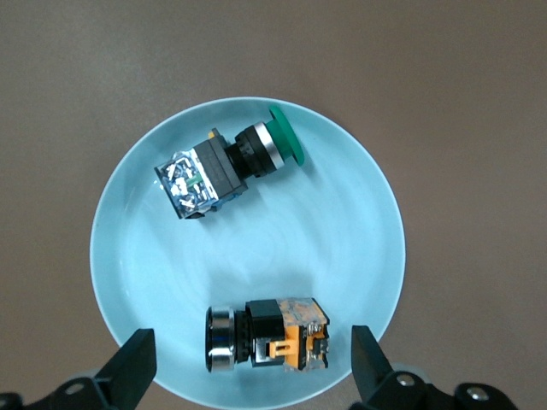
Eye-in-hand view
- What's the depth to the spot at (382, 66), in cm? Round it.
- approx. 21 cm
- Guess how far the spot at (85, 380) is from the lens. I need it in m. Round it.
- approx. 0.11 m
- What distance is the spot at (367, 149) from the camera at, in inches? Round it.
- approx. 8 in
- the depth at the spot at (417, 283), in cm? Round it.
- approx. 21 cm
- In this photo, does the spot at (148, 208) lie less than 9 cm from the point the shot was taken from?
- no
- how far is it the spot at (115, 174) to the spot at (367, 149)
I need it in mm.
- approx. 155 mm
